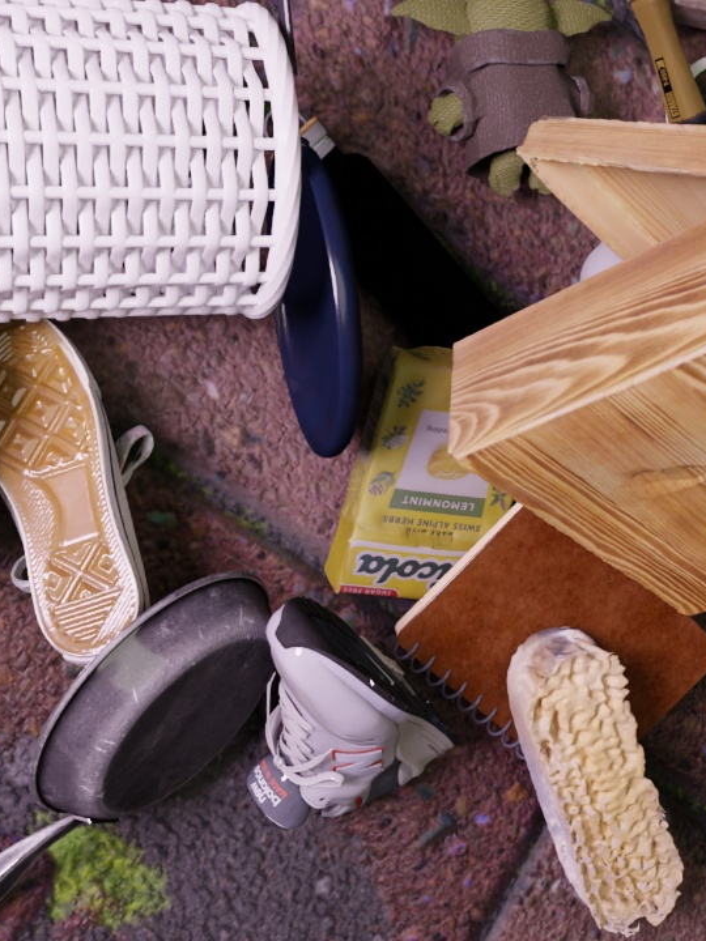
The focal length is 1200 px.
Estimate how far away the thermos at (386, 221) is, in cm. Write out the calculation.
Edge pixels: (303, 118), (483, 328)
Real span across the line of sight ≈ 19.6 cm
Apparent span = √((483 − 303)² + (328 − 118)²) = 277 px
Distance = focal length × real span / apparent span = 1200 × 19.6 / 277 = 84.9 cm
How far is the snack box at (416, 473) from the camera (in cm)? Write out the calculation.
Edge pixels: (451, 349), (379, 596)
Real span across the line of sight ≈ 18.2 cm
Apparent span = √((451 − 379)² + (596 − 349)²) = 257 px
Distance = focal length × real span / apparent span = 1200 × 18.2 / 257 = 85.0 cm
